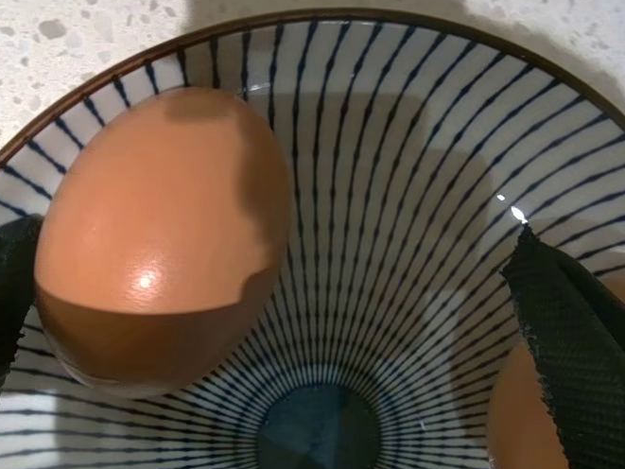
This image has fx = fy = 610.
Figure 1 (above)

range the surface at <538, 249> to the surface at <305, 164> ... 5.4 centimeters.
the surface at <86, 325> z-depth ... 9.6 centimeters.
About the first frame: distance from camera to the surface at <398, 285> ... 15.3 centimeters.
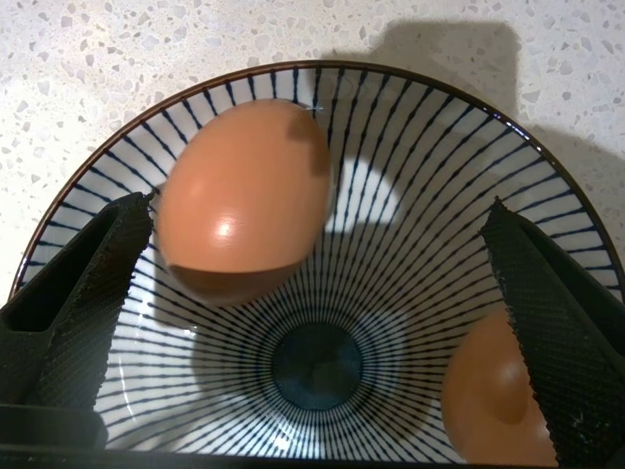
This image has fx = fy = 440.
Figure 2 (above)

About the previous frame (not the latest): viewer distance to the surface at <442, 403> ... 15.6 centimeters.
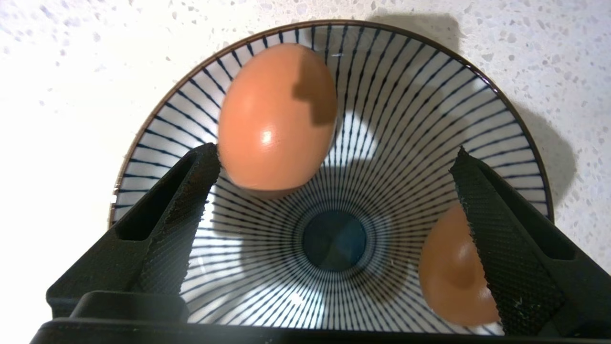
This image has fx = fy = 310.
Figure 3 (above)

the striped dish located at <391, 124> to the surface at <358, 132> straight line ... 1.6 centimeters.
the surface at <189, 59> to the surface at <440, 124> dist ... 12.0 centimeters.
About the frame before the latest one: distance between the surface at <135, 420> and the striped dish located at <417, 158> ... 12.9 centimeters.
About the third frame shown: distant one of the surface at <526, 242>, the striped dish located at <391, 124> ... The striped dish located at <391, 124>.
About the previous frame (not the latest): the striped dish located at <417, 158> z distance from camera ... 14.8 centimeters.
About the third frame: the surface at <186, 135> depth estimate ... 13.0 centimeters.
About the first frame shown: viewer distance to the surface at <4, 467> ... 12.5 centimeters.
